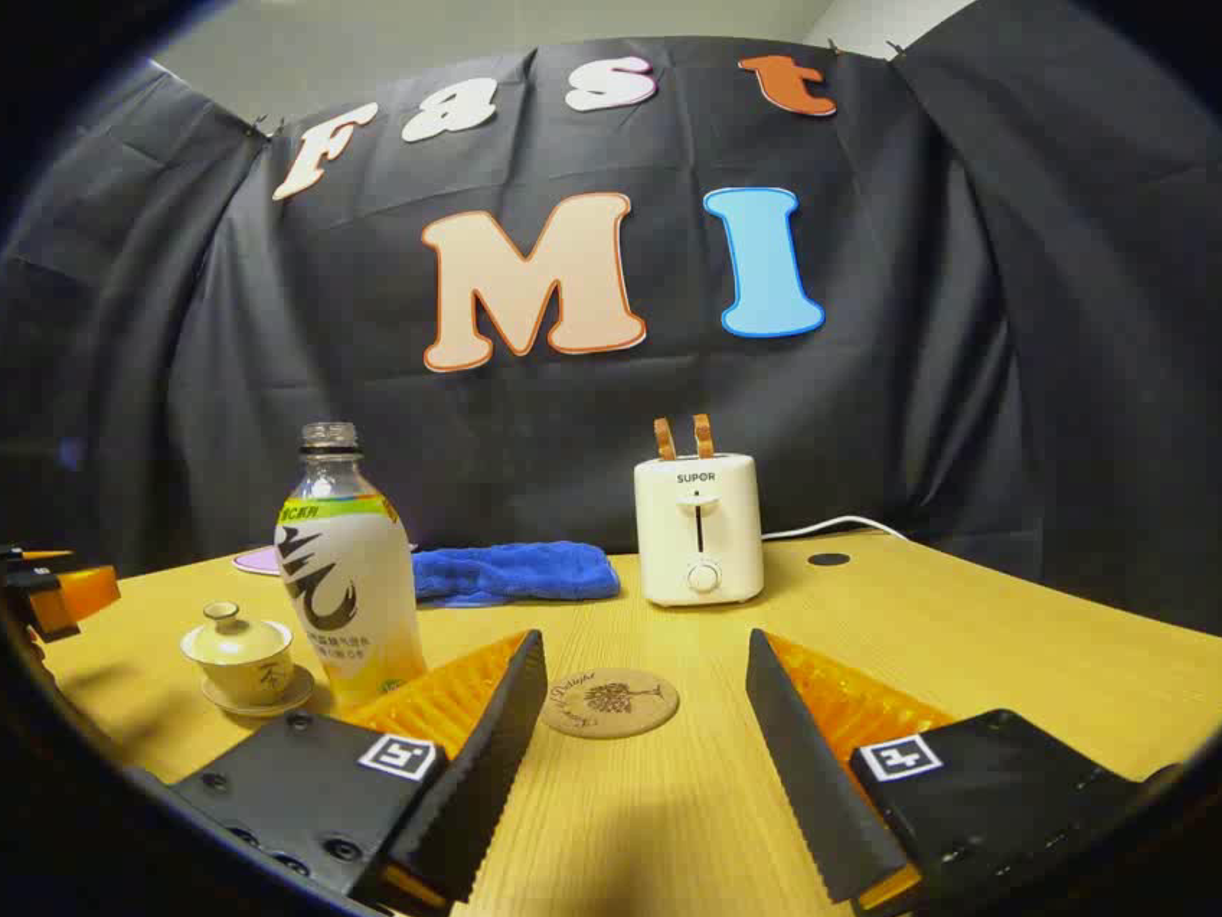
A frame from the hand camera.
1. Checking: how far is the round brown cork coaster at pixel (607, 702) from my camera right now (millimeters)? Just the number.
267
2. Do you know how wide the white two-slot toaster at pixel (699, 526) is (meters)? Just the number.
0.130
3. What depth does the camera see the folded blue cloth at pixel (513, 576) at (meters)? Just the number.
0.511
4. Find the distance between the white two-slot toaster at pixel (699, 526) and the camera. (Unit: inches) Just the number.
18.2
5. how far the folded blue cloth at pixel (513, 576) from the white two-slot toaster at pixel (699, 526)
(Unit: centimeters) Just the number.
23.5
